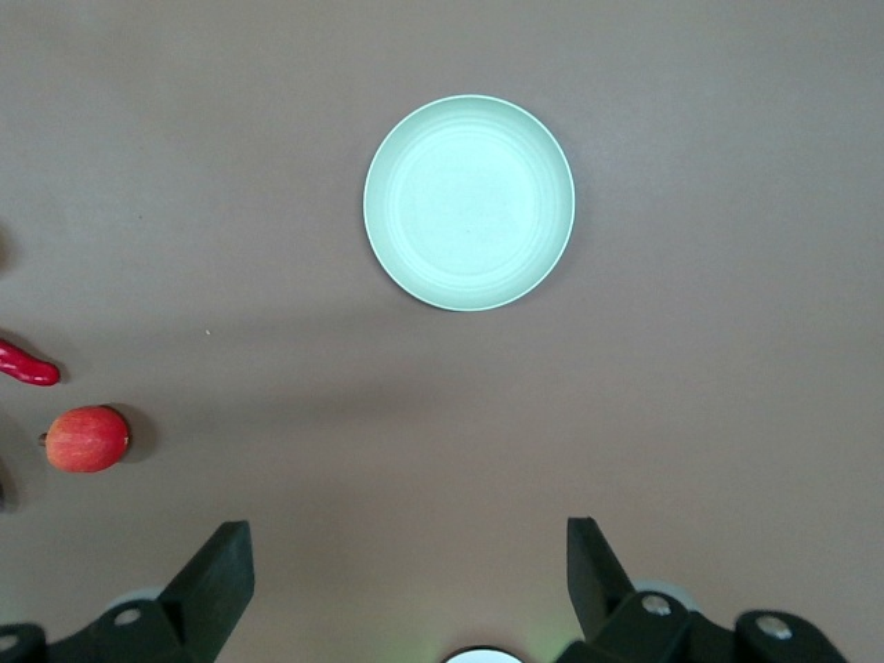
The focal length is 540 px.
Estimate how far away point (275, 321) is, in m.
0.625
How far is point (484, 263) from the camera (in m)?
0.599
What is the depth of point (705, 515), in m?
0.656
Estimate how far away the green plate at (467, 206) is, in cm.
57.0
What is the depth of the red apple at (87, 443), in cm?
61.5
